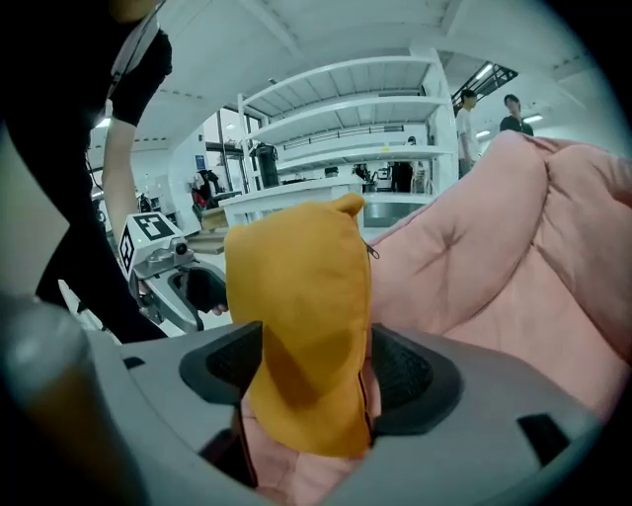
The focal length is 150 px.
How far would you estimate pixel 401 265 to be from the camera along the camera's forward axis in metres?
0.226

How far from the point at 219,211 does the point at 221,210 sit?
7.8 cm

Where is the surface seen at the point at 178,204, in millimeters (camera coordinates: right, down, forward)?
(-3530, -1221, 2983)

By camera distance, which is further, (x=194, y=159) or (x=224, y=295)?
(x=194, y=159)

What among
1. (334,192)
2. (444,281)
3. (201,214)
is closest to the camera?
(444,281)

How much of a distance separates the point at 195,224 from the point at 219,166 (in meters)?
2.650

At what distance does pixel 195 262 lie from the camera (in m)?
0.220

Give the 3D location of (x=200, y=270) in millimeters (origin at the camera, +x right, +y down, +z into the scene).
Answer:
(-191, 32, 216)

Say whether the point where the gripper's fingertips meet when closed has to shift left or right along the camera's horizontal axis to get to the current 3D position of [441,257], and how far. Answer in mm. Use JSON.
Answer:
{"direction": "right", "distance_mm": 208}

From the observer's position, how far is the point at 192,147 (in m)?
3.214

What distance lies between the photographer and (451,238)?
186mm

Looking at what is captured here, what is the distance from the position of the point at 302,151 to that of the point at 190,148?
5.744 meters

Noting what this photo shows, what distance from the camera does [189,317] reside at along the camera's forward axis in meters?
0.123

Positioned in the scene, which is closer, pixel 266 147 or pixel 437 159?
pixel 266 147

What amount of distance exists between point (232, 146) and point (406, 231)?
7084 millimetres

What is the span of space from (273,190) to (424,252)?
1.617ft

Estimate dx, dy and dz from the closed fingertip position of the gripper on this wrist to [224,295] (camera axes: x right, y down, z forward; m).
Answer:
(-0.139, 0.018, 0.110)

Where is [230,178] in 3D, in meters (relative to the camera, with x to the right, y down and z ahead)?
(-3.303, -2.865, 5.100)

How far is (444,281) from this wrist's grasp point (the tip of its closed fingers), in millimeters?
234

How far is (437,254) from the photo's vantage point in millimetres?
197

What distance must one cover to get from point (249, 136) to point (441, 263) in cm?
196.2

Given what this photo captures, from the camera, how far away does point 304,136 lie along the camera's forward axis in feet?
5.604

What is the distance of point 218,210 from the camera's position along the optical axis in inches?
131.05

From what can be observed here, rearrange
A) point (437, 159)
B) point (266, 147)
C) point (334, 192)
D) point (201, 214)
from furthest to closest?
point (201, 214)
point (437, 159)
point (266, 147)
point (334, 192)

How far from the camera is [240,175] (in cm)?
561.7

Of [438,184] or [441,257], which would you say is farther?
[438,184]
